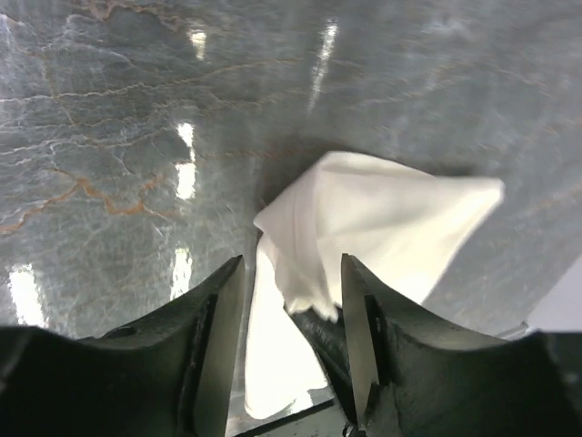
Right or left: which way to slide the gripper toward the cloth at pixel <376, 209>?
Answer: right
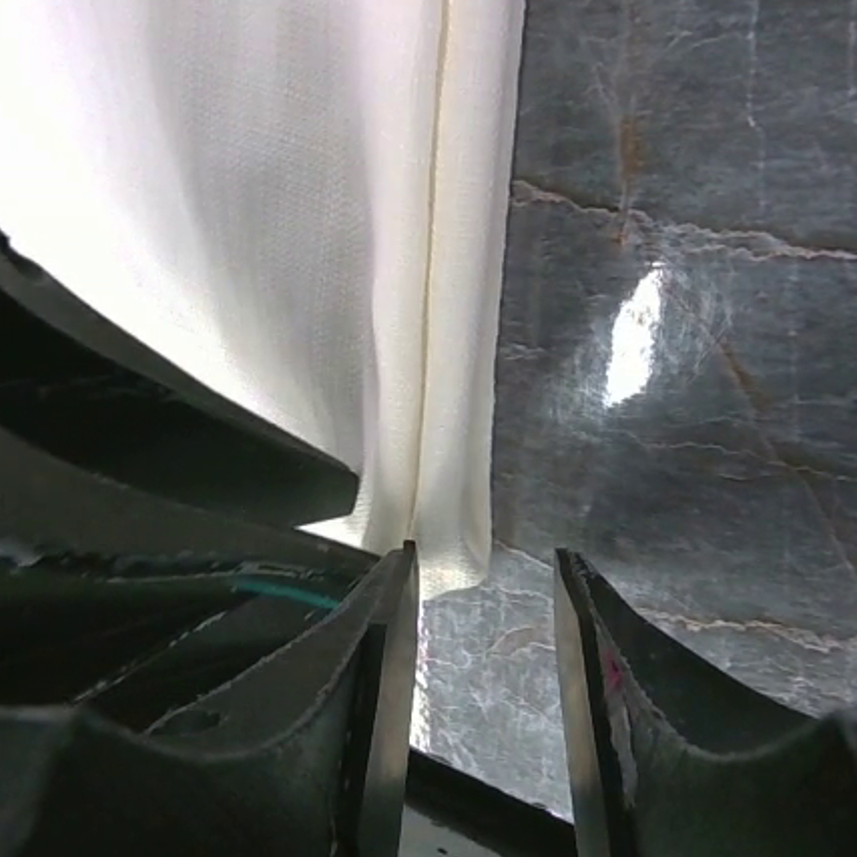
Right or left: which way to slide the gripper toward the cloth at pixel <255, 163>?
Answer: left
